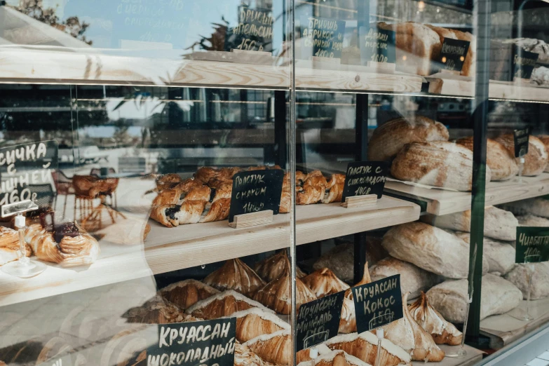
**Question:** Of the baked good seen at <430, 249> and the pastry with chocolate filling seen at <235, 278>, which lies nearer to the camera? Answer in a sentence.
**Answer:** Looking at the baked good seen at <430, 249> and the pastry with chocolate filling seen at <235, 278>, what sits nearer the lens is the pastry with chocolate filling.

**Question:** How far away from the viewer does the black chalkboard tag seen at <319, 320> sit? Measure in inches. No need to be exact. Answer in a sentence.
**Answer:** Looking through the camera, the black chalkboard tag seen at <319, 320> is about 46 in away.

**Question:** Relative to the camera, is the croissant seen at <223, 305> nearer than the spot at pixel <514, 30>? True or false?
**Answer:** True

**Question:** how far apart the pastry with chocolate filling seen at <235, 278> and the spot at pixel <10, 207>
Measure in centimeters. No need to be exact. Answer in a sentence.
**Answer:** The direct distance between the pastry with chocolate filling seen at <235, 278> and the spot at pixel <10, 207> works out to 40 cm.

